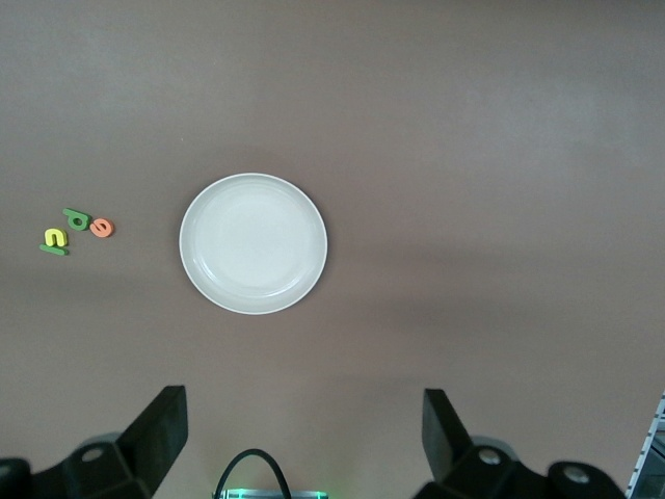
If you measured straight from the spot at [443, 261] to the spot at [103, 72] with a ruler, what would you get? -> Approximately 52.3 cm.
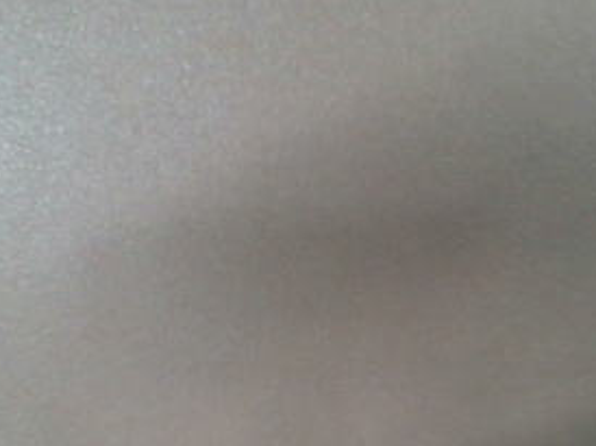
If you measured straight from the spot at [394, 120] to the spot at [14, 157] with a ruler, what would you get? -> Approximately 6.7 cm.
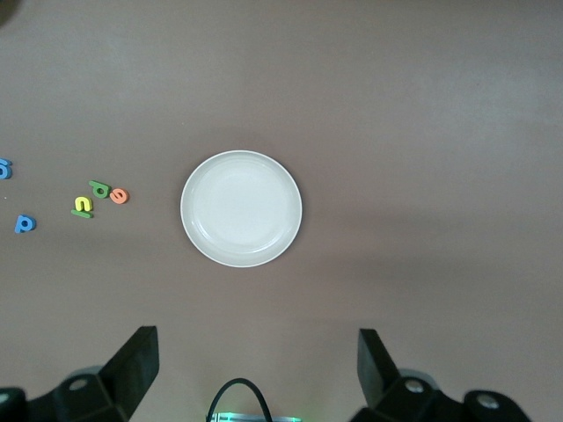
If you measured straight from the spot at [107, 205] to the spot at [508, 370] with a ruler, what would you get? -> Approximately 82.3 cm.
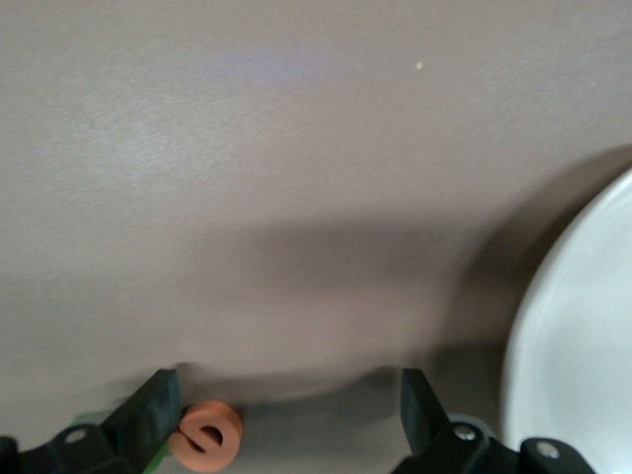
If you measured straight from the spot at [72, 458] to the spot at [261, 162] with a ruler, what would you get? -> Approximately 10.3 cm.
